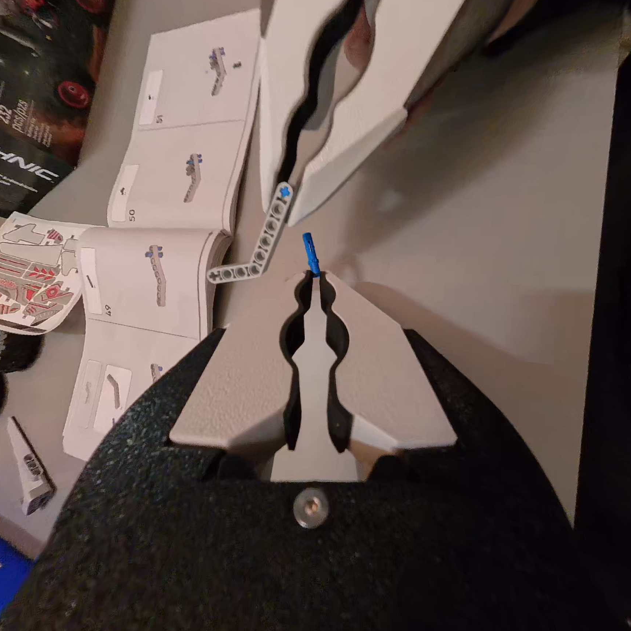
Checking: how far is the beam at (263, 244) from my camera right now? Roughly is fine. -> 14 cm
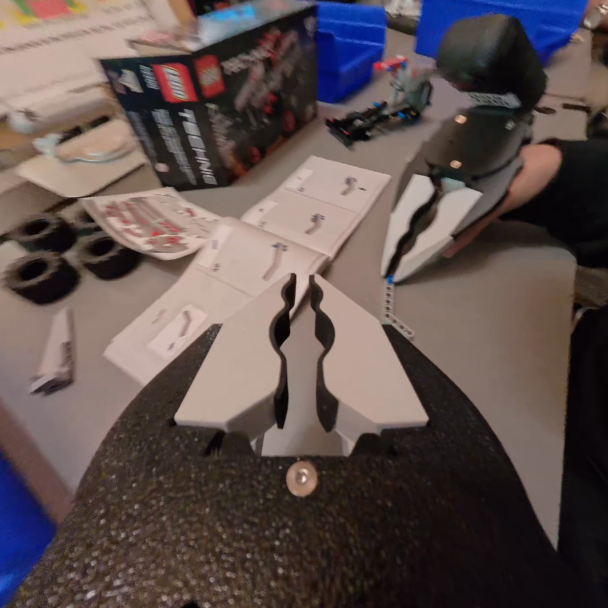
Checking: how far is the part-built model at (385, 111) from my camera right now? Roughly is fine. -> 42 cm
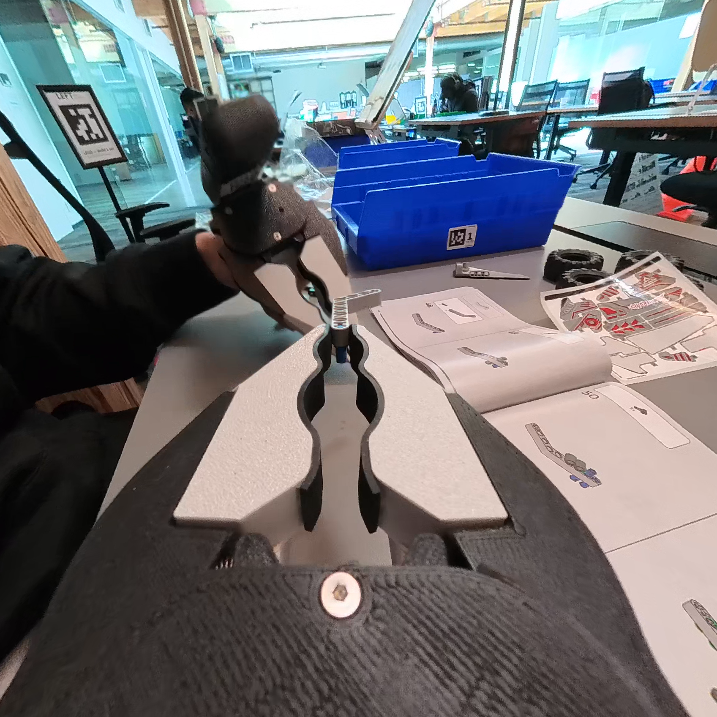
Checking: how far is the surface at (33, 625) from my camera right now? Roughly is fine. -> 18 cm
